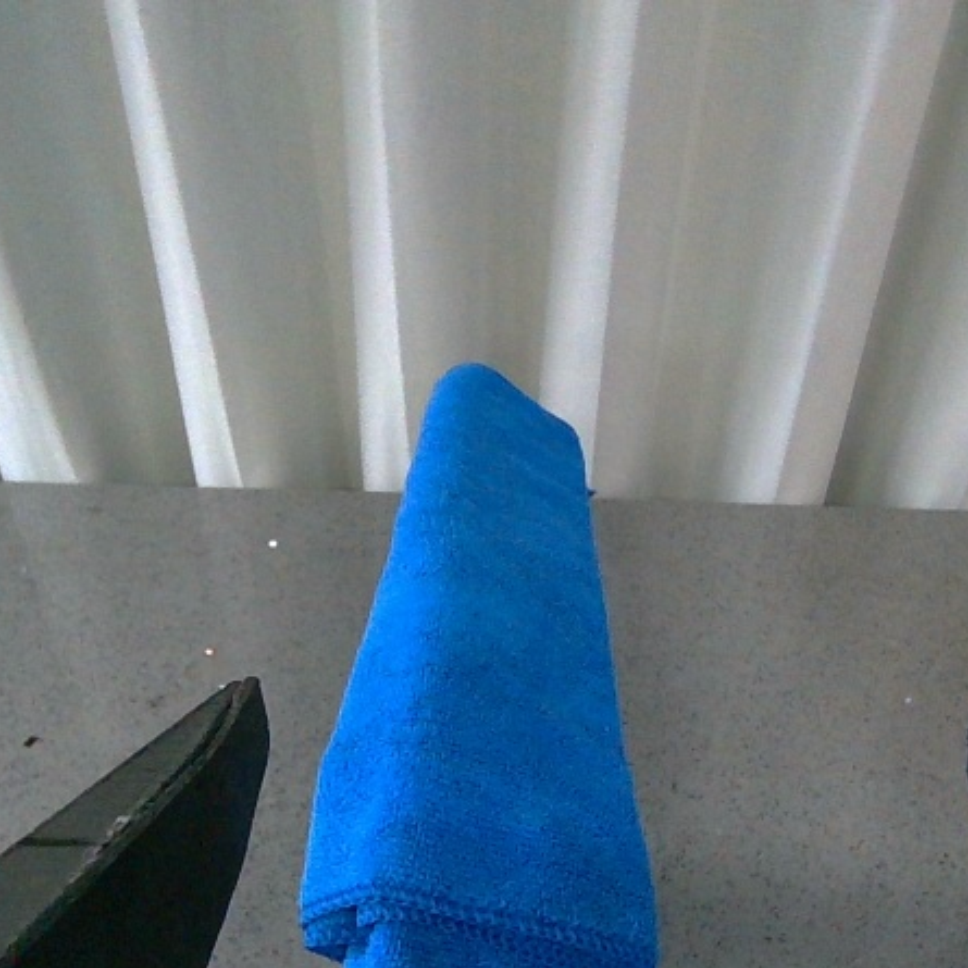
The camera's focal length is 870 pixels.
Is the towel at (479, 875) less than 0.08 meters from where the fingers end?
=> no
